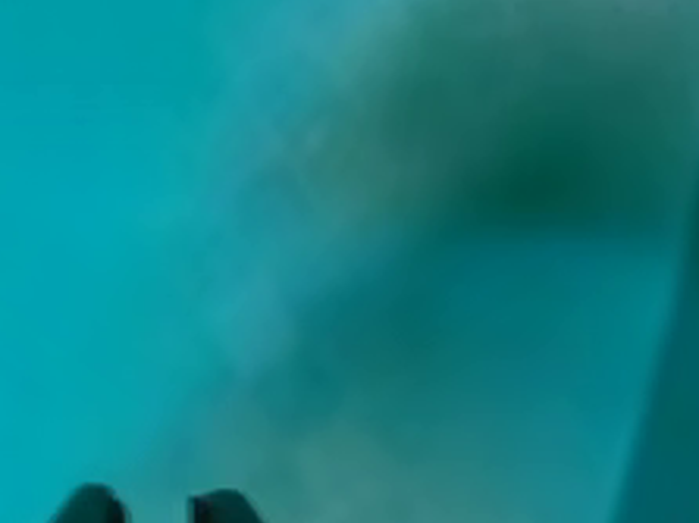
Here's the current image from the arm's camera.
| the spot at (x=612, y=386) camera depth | 6.1 inches |
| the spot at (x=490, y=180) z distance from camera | 6.0 inches |
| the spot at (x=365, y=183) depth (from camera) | 6.1 inches |
